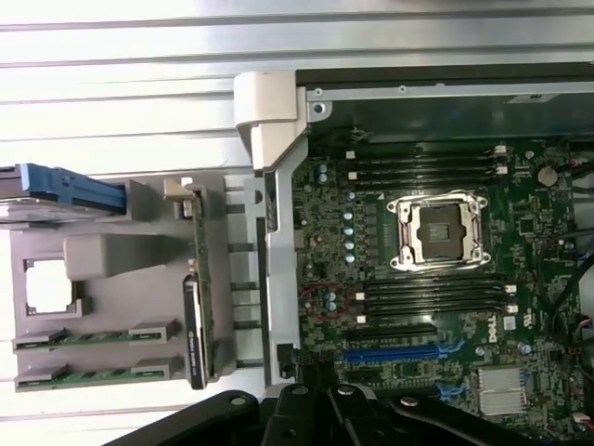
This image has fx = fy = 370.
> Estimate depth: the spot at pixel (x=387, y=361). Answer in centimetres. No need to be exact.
36 cm
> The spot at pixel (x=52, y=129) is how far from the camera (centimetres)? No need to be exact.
38 cm
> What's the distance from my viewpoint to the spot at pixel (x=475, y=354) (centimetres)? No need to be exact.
36 cm
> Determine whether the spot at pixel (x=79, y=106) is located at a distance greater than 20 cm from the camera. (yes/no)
yes
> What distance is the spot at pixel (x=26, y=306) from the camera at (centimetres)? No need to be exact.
35 cm
